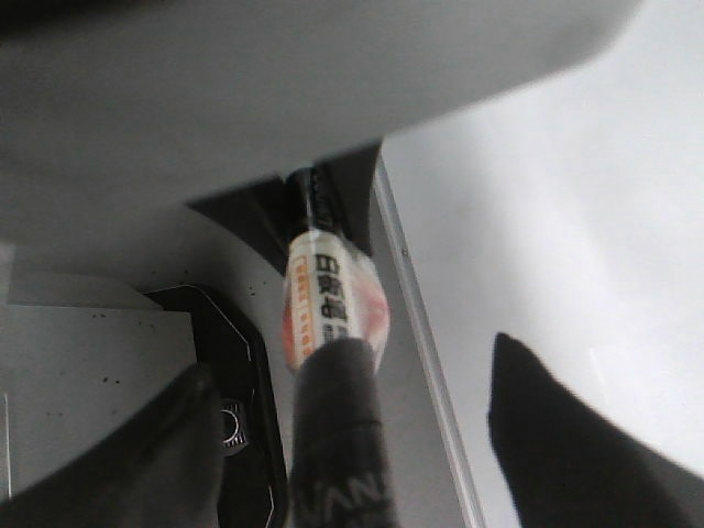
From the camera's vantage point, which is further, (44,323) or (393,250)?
(44,323)

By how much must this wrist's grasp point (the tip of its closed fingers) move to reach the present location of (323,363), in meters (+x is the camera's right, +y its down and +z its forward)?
(-0.009, -0.007, 0.005)

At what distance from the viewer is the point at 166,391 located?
9.7 cm

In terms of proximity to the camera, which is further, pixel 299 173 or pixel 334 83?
pixel 299 173

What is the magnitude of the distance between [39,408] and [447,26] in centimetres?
57.0

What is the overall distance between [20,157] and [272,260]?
7.6cm

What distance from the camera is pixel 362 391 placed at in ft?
0.387

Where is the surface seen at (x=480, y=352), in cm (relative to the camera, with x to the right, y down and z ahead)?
(8.7, 6.7, 35.8)

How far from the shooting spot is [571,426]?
0.273 ft

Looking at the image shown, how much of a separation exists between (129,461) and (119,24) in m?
0.062

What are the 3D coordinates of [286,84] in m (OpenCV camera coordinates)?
(-0.011, -0.029, 0.093)

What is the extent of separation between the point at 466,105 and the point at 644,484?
70 mm

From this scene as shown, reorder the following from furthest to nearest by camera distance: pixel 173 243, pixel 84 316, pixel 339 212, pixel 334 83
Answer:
pixel 173 243 > pixel 84 316 > pixel 339 212 > pixel 334 83

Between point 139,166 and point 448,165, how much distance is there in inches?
12.69

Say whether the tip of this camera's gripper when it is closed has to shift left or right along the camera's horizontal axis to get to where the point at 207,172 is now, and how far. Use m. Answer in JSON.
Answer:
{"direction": "left", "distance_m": 0.033}

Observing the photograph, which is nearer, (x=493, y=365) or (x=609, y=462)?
(x=609, y=462)

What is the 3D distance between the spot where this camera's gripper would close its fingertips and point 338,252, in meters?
0.046

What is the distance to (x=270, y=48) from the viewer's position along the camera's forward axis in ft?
0.280

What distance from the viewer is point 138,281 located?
1.101 meters

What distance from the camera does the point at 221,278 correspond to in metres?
1.110

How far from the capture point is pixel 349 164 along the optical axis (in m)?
0.136

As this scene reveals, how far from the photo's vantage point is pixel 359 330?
0.440 ft

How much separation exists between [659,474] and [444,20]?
7.1cm

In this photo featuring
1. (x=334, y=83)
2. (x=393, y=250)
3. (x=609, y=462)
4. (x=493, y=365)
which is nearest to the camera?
(x=609, y=462)

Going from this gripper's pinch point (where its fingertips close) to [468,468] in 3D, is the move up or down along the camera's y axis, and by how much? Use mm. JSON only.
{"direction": "down", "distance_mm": 113}

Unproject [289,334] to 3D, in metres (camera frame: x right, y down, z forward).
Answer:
(-0.015, 0.021, 0.136)

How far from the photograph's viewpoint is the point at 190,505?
0.309 feet
